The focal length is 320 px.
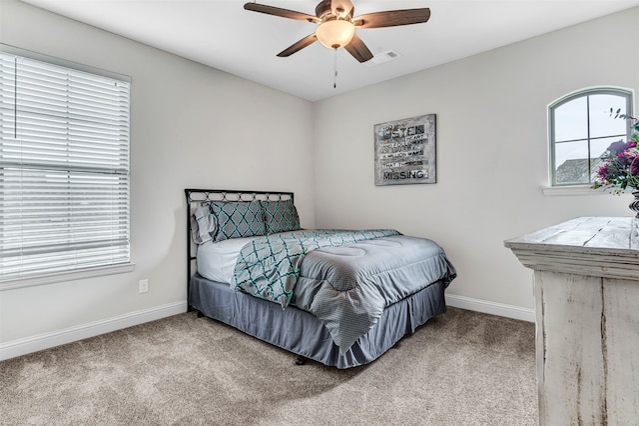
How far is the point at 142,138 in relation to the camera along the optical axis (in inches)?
115

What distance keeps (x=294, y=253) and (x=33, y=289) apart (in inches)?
77.2

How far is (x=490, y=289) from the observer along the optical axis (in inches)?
123

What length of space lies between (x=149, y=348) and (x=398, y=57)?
3415 mm

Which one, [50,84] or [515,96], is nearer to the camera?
[50,84]

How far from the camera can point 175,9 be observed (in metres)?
2.43

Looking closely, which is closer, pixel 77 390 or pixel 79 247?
pixel 77 390

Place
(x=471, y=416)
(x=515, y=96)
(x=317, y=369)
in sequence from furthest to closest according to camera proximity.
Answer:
(x=515, y=96) → (x=317, y=369) → (x=471, y=416)

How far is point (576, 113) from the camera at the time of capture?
2754 mm

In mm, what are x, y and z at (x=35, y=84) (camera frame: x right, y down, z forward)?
(-2121, -958, 2389)

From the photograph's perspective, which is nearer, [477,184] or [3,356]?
[3,356]

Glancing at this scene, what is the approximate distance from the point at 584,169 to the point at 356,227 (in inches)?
92.4

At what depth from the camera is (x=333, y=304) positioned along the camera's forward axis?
1.93 metres

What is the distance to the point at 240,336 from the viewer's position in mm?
2635

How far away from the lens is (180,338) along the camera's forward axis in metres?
2.60

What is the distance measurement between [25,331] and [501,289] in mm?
3960

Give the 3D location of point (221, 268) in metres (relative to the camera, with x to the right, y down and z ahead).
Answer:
(-0.87, 0.49, 2.84)

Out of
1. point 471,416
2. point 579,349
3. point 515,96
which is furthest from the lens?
point 515,96

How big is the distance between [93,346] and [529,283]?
370cm

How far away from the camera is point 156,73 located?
3.04m

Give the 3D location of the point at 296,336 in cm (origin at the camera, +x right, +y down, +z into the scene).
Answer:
(-16, 85, 221)

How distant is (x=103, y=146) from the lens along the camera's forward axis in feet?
8.91

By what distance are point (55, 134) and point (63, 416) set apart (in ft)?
6.51
